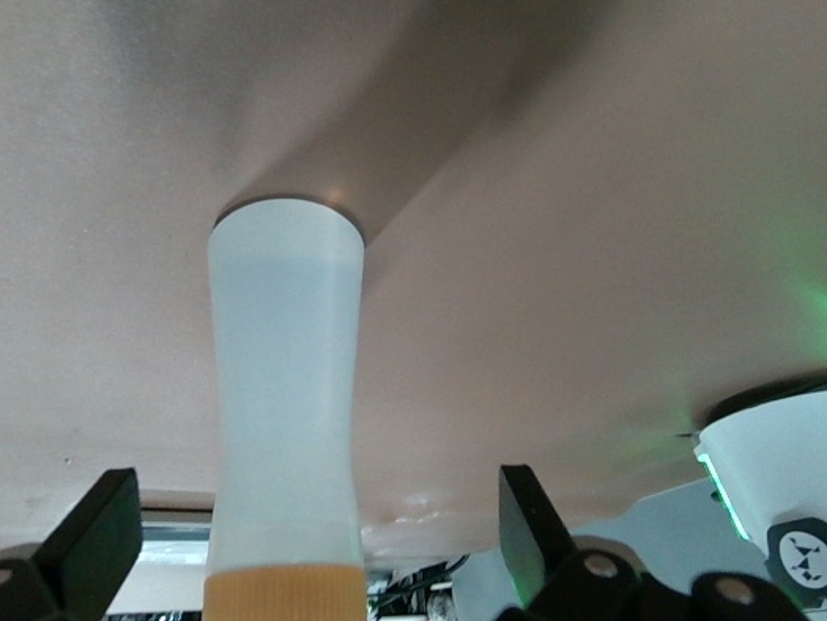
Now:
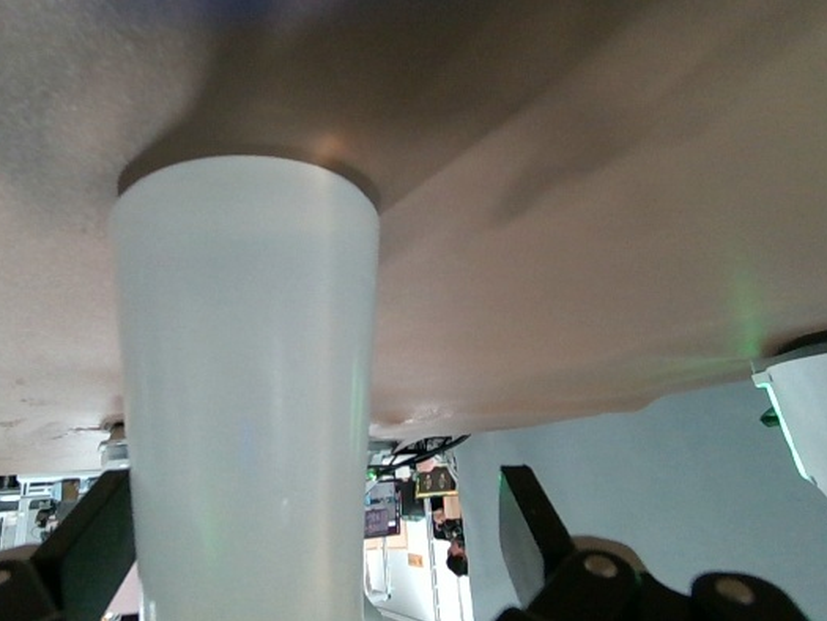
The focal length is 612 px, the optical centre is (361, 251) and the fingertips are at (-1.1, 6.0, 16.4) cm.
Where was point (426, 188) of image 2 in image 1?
[394, 226]
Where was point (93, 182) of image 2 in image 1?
[199, 213]
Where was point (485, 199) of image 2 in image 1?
[435, 236]
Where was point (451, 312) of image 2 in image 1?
[425, 351]
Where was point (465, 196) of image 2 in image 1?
[420, 234]
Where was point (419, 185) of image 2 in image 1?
[390, 223]
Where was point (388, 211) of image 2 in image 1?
[371, 245]
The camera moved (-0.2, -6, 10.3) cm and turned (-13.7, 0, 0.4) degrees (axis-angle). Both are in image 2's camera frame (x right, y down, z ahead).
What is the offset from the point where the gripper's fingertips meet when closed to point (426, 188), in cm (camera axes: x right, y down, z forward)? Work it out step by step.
Match in image 1: (394, 226)
Lens distortion: small
Without the rotation = (394, 226) rotated by (13.7, 0, -0.4) degrees = (395, 75)
Disparity in y = 75 - 188 = -113 px
Pixels from centre = 75 - 251 = -176 px
Depth = (focal length * move down - pixels from centre * move ahead) / disparity = (612 * (-6) - (-176) * 10.3) / (-113) = (-3672 - (-1812.8)) / (-113) = -1859.2 / (-113) = 16.5 cm
Right of the camera = (x - centre x) * depth / focal length = (426 - 361) * 16.5 / 612 = 1.8 cm
Down from the camera = (y - centre y) * depth / focal length = (188 - 251) * 16.5 / 612 = -1.7 cm
Offset = (right, down, depth) - fingertips = (1.8, -1.7, 16.5) - (-1.1, 6.0, 16.4) = (2.9, -7.7, 0.1) cm
If I closed now, would that point be between the fingertips? no
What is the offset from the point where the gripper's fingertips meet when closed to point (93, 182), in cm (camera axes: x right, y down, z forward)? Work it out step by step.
Match in image 1: (199, 213)
Lens distortion: small
Without the rotation = (199, 213) rotated by (13.7, 0, -0.4) degrees = (191, 62)
Disparity in y = 62 - 182 = -120 px
Pixels from centre = 62 - 251 = -189 px
Depth = (focal length * move down - pixels from centre * move ahead) / disparity = (612 * (-6) - (-189) * 10.3) / (-120) = (-3672 - (-1946.7)) / (-120) = -1725.3 / (-120) = 14.4 cm
Right of the camera = (x - centre x) * depth / focal length = (93 - 361) * 14.4 / 612 = -6.3 cm
Down from the camera = (y - centre y) * depth / focal length = (182 - 251) * 14.4 / 612 = -1.6 cm
Offset = (right, down, depth) - fingertips = (-6.3, -1.6, 14.4) - (-1.1, 6.0, 16.4) = (-5.2, -7.6, -2.0) cm
If I closed now, would that point be between the fingertips? no
